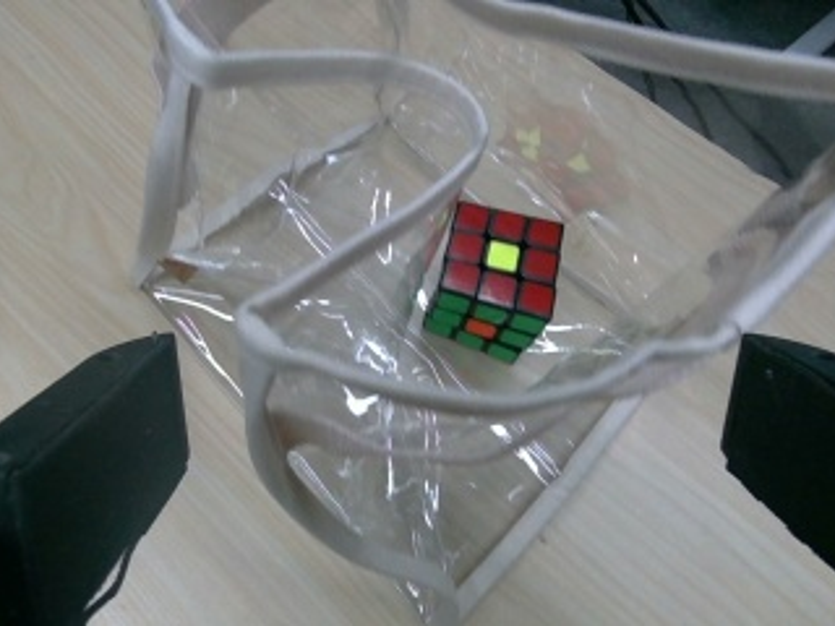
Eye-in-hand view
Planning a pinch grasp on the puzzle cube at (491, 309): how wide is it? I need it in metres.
Maybe 0.055 m.

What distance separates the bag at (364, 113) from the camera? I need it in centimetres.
Roughly 39.6 cm from the viewpoint.

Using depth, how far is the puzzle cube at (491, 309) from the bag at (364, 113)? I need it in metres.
I'd say 0.197 m.

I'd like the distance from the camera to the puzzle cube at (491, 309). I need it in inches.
Depth: 10.8 in.

